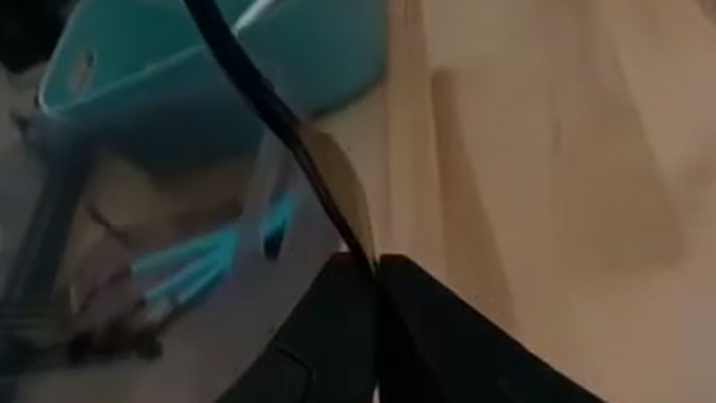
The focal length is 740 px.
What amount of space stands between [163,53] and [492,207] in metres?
0.299

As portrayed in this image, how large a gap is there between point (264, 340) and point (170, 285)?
0.294 feet

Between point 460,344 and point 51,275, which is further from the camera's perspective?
point 51,275

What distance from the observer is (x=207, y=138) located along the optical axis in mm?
402

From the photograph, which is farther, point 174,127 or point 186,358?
point 174,127

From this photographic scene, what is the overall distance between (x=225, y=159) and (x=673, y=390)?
263mm

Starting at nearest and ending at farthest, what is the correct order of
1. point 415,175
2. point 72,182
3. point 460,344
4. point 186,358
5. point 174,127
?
1. point 460,344
2. point 186,358
3. point 415,175
4. point 174,127
5. point 72,182

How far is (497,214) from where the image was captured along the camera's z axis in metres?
0.328

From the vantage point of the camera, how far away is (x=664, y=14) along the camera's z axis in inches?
14.05

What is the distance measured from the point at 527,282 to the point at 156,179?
24.5 cm

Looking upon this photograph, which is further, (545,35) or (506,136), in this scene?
(545,35)

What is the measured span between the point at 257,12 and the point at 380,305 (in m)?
0.322

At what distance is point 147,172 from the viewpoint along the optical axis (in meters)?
0.445

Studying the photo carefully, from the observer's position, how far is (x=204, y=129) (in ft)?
1.286

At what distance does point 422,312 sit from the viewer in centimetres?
8.5

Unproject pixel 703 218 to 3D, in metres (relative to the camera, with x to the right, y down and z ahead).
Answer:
(0.129, 0.006, 0.285)

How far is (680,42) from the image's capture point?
343 millimetres

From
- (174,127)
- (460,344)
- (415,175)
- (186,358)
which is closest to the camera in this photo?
(460,344)

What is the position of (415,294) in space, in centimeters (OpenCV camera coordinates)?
(0.7, 1.1, 9.1)

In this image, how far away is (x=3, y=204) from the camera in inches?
15.76

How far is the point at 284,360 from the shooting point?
7.2 cm

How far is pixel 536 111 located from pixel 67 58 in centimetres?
29.3

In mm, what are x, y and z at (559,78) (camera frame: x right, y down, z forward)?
(97, -60, 362)
